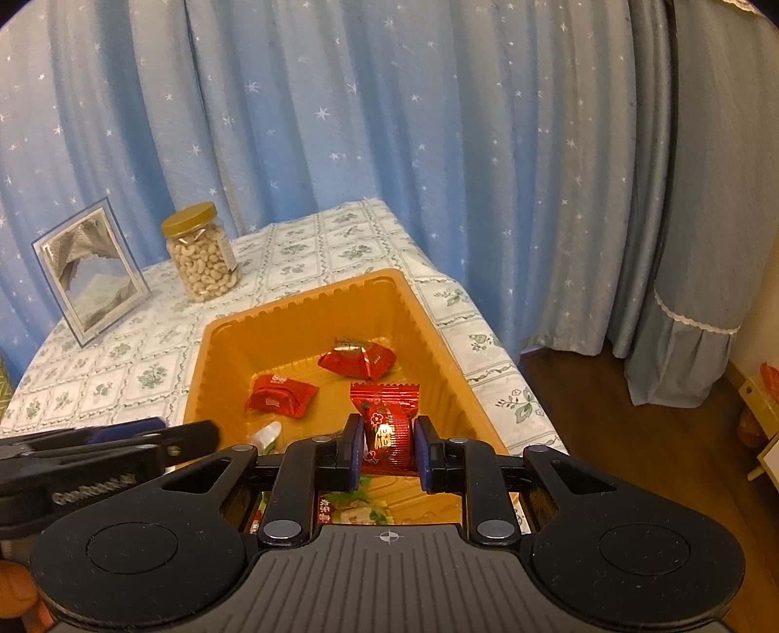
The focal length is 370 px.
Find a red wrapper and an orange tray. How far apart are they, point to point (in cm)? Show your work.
Red wrapper: pixel (355, 359), depth ≈ 33.5 cm
Orange tray: pixel (282, 337), depth ≈ 36.8 cm
Gap in the image plane ≈ 8.2 cm
Depth gap = 36.8 − 33.5 = 3.3 cm
Total distance = √(gap in the image plane² + depth gap²) = √(8.2² + 3.3²) = 8.8 cm
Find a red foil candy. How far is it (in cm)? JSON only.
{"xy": [388, 409], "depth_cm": 14.4}
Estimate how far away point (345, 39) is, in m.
0.544
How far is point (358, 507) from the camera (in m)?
0.228
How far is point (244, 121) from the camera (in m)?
0.648
